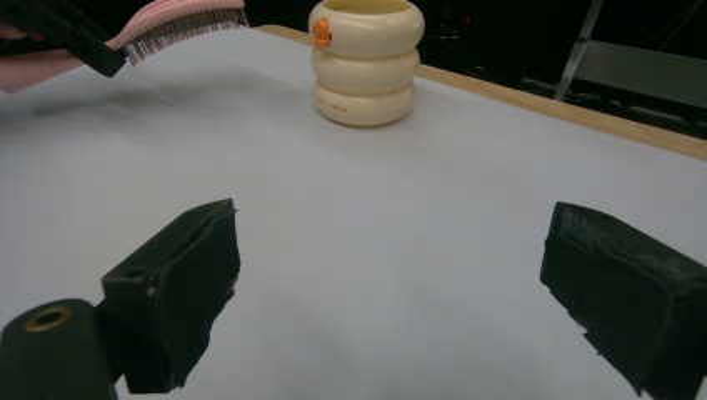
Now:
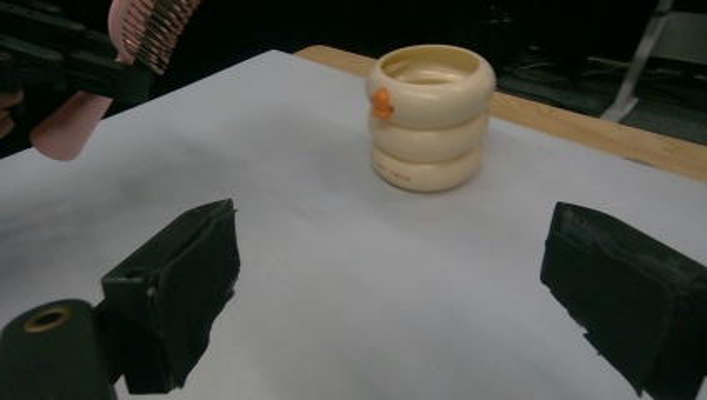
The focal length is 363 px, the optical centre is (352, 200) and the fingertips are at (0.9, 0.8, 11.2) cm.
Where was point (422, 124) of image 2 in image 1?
[358, 52]
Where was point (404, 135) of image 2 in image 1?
[342, 66]
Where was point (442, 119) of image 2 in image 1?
[376, 49]
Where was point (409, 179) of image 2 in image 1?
[346, 110]
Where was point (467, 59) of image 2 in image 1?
[399, 4]
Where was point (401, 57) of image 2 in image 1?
[340, 1]
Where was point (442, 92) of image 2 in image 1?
[377, 23]
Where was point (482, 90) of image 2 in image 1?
[412, 29]
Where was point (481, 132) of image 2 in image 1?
[411, 70]
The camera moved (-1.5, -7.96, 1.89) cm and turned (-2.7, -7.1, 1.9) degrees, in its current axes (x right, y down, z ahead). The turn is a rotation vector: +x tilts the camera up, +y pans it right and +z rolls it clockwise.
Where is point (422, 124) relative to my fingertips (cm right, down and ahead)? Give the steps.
Match in image 1: (358, 52)
Lens distortion: small
With the camera's turn undone = (358, 52) rotated by (2.7, 7.1, -1.9) degrees = (399, 29)
Disparity in y = 29 - 124 = -95 px
Pixels from centre = 29 - 200 = -171 px
Depth = (focal length × move down - pixels from centre × move ahead) / disparity = (363 × (-7.96) - (-171) × 1.89) / (-95) = (-2889.48 - (-323.19)) / (-95) = -2566.29 / (-95) = 27.0 cm
Right of the camera = (x - centre x) × depth / focal length = (422 - 352) × 27.0 / 363 = 5.2 cm
Down from the camera = (y - centre y) × depth / focal length = (124 - 200) × 27.0 / 363 = -5.7 cm
From the fingertips = (right, down, depth) - fingertips = (5.2, -5.7, 27.0) - (0.9, 0.8, 11.2) = (4.3, -6.5, 15.8) cm
Between the fingers? no
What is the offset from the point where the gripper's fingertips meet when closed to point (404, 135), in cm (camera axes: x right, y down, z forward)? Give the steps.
Match in image 1: (342, 66)
Lens distortion: small
With the camera's turn undone = (342, 66) rotated by (2.7, 7.1, -1.9) degrees = (382, 45)
Disparity in y = 45 - 135 = -90 px
Pixels from centre = 45 - 200 = -155 px
Depth = (focal length × move down - pixels from centre × move ahead) / disparity = (363 × (-7.96) - (-155) × 1.89) / (-90) = (-2889.48 - (-292.95)) / (-90) = -2596.53 / (-90) = 28.9 cm
Right of the camera = (x - centre x) × depth / focal length = (404 - 352) × 28.9 / 363 = 4.1 cm
Down from the camera = (y - centre y) × depth / focal length = (135 - 200) × 28.9 / 363 = -5.2 cm
From the fingertips = (right, down, depth) - fingertips = (4.1, -5.2, 28.9) - (0.9, 0.8, 11.2) = (3.2, -6.0, 17.7) cm
Between the fingers? no
